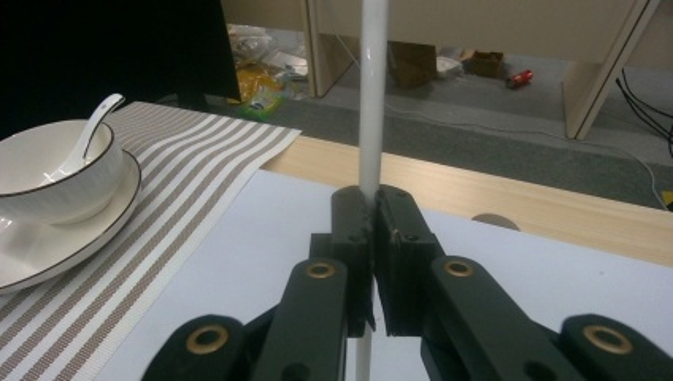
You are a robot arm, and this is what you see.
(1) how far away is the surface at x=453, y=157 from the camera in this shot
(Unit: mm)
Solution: The z-distance from the camera to the surface at x=453, y=157 is 1408 mm.
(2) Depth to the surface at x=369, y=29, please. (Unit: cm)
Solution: The estimated depth of the surface at x=369, y=29 from the camera is 7.4 cm.
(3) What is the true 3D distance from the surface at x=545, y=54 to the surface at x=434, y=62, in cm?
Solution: The straight-line distance between the surface at x=545, y=54 and the surface at x=434, y=62 is 57.6 cm.
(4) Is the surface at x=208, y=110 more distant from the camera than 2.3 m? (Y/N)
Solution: N
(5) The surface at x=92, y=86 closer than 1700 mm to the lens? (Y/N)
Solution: Y
